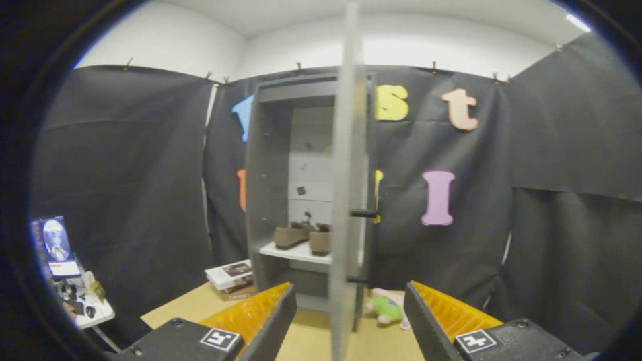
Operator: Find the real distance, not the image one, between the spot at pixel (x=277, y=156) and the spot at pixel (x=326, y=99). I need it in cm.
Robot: 32.1 cm
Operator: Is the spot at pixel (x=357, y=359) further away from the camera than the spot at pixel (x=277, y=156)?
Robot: no
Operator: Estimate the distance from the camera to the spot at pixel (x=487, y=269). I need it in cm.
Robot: 84.6 cm
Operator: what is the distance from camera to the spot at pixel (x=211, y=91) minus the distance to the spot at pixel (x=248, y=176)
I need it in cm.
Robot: 64.8 cm
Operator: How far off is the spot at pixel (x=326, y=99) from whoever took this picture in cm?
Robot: 65.6 cm
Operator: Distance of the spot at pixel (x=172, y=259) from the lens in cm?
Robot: 107.1 cm
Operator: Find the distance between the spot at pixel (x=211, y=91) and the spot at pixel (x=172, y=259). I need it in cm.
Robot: 129.5 cm
